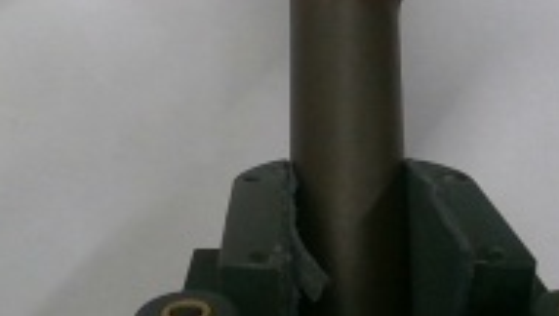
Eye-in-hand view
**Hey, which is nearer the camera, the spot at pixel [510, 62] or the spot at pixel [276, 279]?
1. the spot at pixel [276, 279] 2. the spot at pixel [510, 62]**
1. the spot at pixel [276, 279]

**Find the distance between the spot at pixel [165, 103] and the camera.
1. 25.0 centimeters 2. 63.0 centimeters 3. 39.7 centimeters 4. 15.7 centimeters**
4. 15.7 centimeters

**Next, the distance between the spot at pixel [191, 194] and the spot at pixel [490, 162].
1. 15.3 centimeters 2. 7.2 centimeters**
2. 7.2 centimeters

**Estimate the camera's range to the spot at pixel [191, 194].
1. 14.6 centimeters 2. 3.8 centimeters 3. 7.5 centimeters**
1. 14.6 centimeters

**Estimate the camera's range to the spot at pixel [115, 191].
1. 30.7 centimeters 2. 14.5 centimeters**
2. 14.5 centimeters

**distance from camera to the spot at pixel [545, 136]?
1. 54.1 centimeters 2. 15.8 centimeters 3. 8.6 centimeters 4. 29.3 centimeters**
2. 15.8 centimeters

